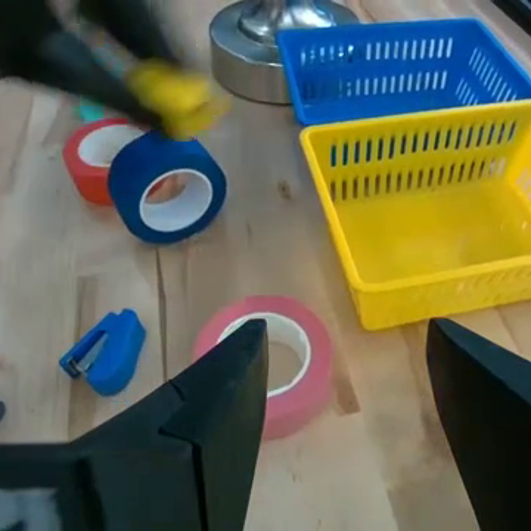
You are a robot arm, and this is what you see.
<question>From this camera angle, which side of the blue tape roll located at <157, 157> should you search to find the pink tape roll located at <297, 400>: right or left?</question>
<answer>Right.</answer>
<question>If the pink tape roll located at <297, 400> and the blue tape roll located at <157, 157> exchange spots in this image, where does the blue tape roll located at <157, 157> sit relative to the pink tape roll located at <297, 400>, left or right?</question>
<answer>Right.</answer>
